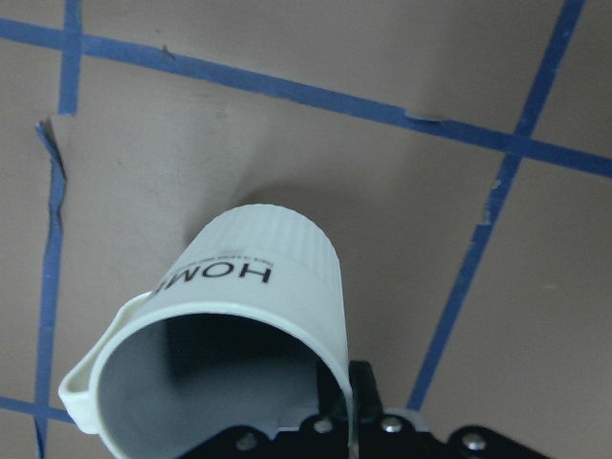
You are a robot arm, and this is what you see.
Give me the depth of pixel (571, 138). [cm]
24 centimeters
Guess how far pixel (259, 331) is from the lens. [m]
0.22 meters
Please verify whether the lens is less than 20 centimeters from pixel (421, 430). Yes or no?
yes
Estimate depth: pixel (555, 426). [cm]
30 centimeters
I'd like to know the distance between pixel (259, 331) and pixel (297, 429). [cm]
11 centimeters
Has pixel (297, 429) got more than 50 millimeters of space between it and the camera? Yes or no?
yes
